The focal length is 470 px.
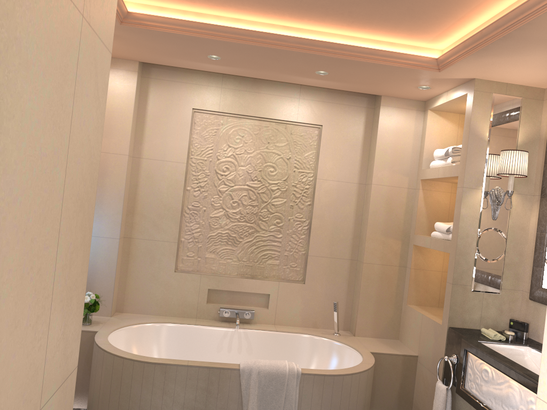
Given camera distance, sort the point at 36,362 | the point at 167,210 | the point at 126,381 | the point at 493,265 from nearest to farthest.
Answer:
1. the point at 36,362
2. the point at 126,381
3. the point at 493,265
4. the point at 167,210

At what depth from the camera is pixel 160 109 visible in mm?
3771

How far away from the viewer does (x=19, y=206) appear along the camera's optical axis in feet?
1.95

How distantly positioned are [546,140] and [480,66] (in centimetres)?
71

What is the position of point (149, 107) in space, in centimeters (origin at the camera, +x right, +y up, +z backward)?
(-99, 77, -376)

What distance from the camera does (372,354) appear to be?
345 cm

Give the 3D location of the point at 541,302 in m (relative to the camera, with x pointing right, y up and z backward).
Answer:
(1.66, -0.60, -2.93)

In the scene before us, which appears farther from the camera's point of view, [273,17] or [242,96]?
[242,96]

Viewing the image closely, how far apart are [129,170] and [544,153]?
2.96 metres

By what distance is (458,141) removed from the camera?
3.82 m

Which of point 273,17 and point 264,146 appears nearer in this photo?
point 273,17

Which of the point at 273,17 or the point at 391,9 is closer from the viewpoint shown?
the point at 391,9

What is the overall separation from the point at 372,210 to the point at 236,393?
5.89 feet

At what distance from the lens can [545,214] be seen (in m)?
2.98

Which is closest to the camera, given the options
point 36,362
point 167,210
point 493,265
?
point 36,362

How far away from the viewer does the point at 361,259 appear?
388 cm

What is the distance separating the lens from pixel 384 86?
3556 mm

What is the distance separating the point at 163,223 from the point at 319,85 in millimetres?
1655

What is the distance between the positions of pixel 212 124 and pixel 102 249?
1.30 meters

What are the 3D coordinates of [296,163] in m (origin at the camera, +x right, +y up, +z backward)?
(0.19, 0.35, -3.93)

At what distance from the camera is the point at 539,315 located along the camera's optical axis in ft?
9.77

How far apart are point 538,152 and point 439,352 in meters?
1.49

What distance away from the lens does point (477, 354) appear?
8.72 feet
